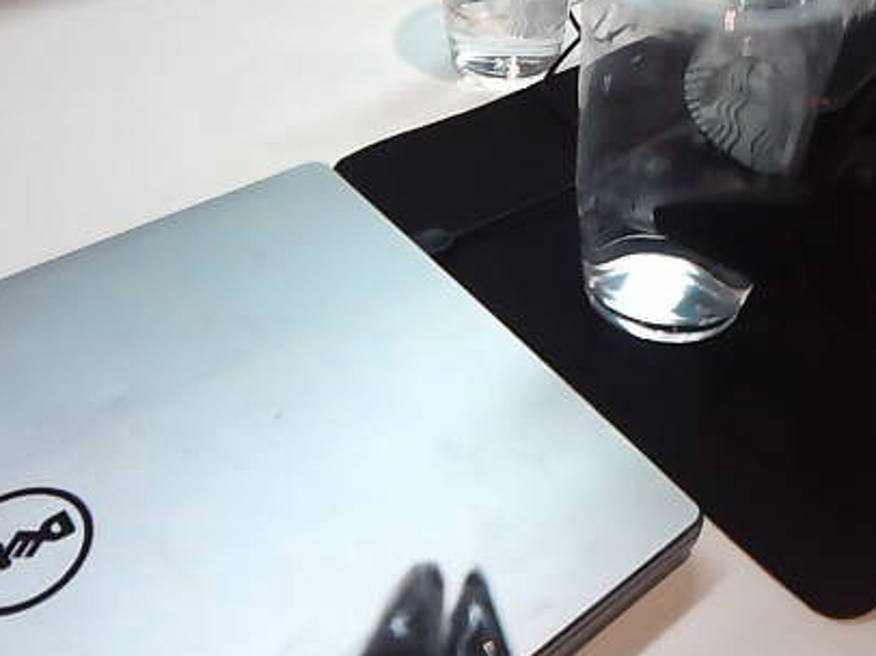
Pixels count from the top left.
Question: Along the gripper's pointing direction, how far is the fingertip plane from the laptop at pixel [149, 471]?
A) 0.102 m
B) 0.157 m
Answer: B

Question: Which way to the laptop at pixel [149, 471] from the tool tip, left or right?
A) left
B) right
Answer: A

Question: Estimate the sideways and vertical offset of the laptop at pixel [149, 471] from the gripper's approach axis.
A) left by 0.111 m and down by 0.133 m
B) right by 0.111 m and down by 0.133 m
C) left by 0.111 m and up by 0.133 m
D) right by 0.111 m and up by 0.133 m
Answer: A

